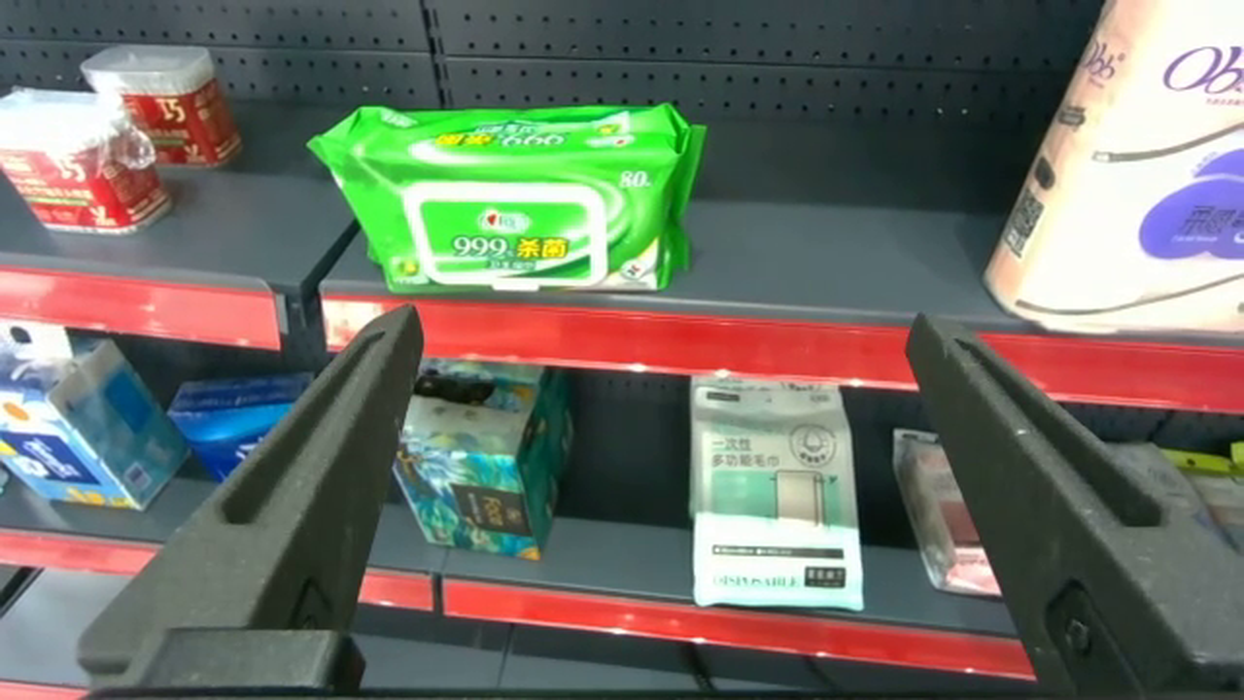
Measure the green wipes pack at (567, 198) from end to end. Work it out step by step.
Actual span ≈ 19.5 cm
Endpoints: (349, 200), (689, 198)
Apparent span = √((689 − 349)² + (200 − 198)²) = 340 px
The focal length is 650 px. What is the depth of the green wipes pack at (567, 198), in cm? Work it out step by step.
Distance from the camera = focal length × actual span ÷ apparent span = 650 × 19.5 ÷ 340 = 37.3 cm
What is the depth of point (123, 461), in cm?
68.9
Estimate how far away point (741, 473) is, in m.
0.687
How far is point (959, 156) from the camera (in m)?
0.553
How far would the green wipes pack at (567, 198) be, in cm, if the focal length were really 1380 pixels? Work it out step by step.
Distance from the camera = focal length × actual span ÷ apparent span = 1380 × 19.5 ÷ 340 = 79.1 cm
